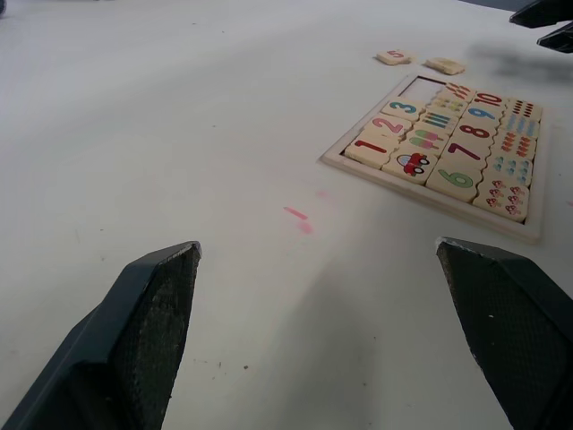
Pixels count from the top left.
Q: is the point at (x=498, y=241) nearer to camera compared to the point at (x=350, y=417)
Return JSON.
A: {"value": false}
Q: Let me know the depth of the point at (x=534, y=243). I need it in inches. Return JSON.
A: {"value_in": 7.5}
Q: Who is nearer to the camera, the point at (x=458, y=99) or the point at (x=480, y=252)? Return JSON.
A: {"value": "point at (x=480, y=252)"}
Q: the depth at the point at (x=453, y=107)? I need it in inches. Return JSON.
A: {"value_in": 11.9}
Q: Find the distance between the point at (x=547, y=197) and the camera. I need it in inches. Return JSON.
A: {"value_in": 8.8}
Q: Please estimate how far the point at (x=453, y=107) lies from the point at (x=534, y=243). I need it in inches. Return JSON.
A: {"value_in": 6.1}
